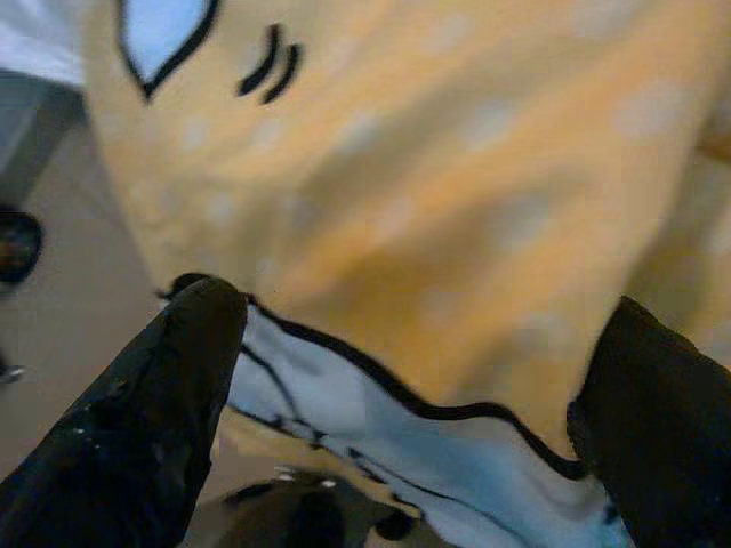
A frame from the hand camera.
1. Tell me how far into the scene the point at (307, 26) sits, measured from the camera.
4.8in
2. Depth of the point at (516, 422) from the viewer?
4.0in
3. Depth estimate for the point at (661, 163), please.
3.1in
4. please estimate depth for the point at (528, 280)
3.5in
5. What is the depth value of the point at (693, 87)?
3.1in
